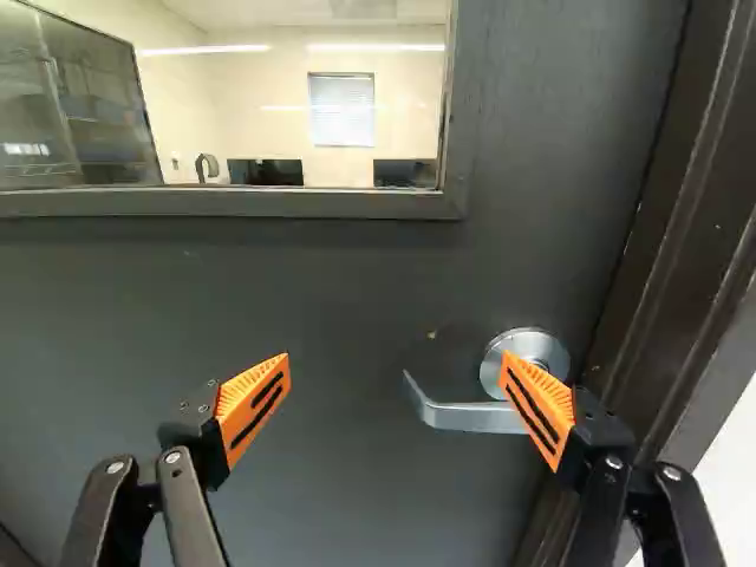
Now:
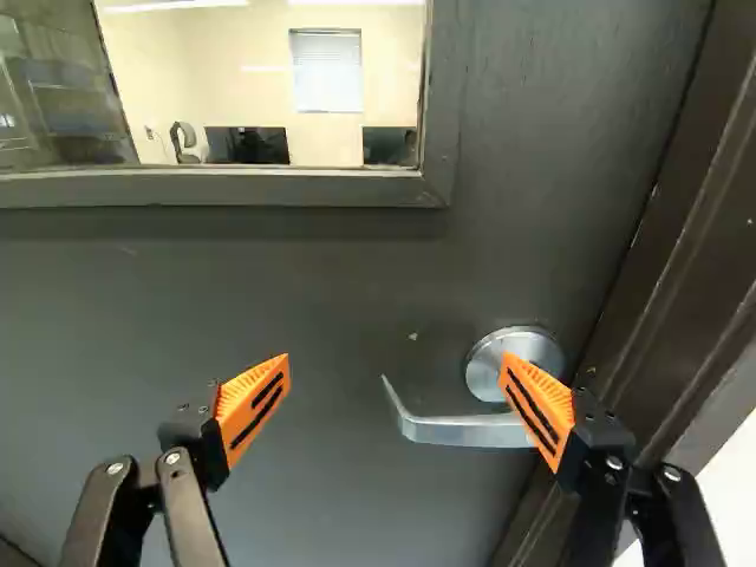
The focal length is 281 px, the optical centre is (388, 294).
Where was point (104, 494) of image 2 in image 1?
on the gripper
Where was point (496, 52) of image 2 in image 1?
[502, 95]
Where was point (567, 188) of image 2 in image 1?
[564, 204]
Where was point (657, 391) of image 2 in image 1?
[653, 382]
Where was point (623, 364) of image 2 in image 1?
[621, 360]
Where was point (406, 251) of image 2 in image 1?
[425, 258]
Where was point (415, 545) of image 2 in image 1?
[426, 554]
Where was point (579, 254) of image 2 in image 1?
[577, 261]
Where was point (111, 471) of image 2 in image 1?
on the gripper
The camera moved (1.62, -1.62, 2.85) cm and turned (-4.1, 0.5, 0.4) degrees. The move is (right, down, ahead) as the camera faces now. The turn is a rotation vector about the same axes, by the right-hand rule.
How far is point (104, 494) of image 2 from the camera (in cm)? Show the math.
Match in image 1: it moves with the camera, so can't triangulate
Depth ≈ 8.8 cm
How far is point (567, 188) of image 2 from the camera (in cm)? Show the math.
Match in image 1: (564, 204)
Lens distortion: small
With the camera's turn undone = (564, 204) rotated by (4.1, -0.5, -0.4) degrees = (564, 181)
Shift in y = 181 − 188 = -7 px, too small to triangulate
Depth ≈ 19.4 cm
